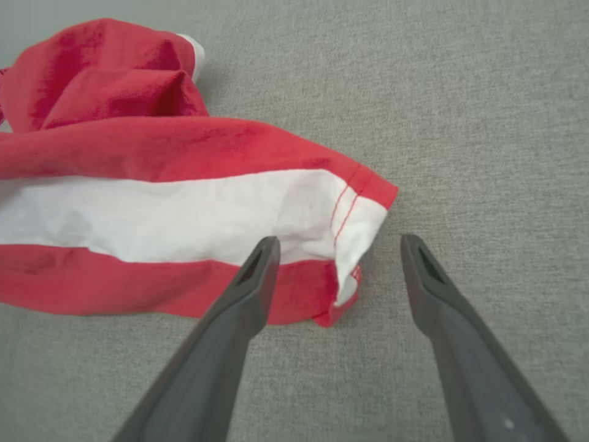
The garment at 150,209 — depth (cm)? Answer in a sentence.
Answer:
The garment at 150,209 sits 14.1 cm from the camera.
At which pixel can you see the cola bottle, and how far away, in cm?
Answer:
There isn't a cola bottle in this view.
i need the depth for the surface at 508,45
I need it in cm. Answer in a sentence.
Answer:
The surface at 508,45 has a depth from the camera of 14.8 cm.
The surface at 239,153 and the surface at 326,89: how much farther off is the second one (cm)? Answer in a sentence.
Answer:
Measured from the camera, the surface at 326,89 sits behind the surface at 239,153 by 5.6 cm.
